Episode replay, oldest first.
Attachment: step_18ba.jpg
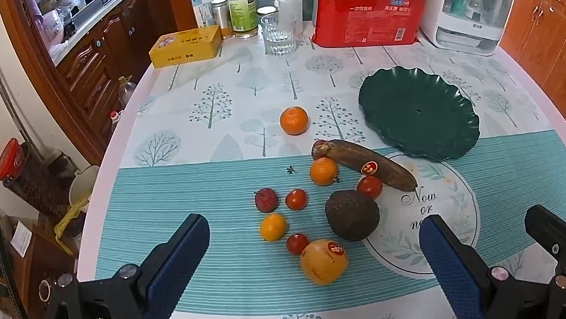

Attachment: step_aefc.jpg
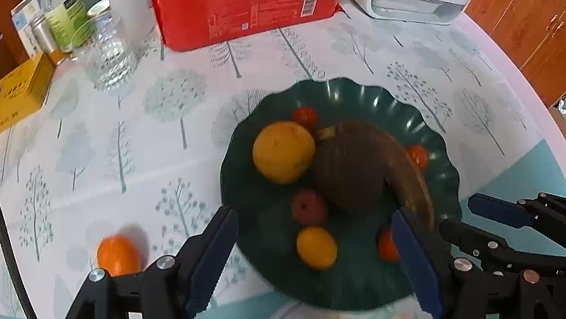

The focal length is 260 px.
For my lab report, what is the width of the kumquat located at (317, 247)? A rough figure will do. 0.03 m
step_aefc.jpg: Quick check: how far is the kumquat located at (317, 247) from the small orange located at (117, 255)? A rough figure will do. 0.17 m
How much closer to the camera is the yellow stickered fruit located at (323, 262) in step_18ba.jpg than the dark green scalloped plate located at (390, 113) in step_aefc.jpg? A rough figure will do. 0.04 m
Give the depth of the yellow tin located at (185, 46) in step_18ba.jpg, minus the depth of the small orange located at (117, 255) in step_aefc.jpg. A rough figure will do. 0.39 m
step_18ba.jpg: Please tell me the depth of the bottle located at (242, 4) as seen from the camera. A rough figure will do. 0.57 m
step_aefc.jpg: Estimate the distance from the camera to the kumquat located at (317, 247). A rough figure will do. 0.19 m
